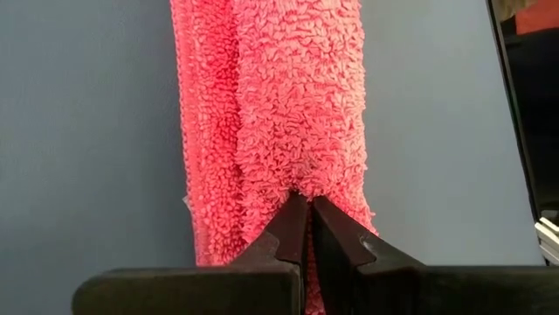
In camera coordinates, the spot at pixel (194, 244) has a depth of 4.7 inches.
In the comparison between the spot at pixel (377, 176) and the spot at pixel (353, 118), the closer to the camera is the spot at pixel (353, 118).
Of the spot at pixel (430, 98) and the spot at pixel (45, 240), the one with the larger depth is the spot at pixel (430, 98).
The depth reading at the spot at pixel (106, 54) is 4.5 inches.
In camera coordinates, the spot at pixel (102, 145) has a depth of 4.2 inches.
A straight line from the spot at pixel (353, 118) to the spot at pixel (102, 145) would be 3.9 inches long.
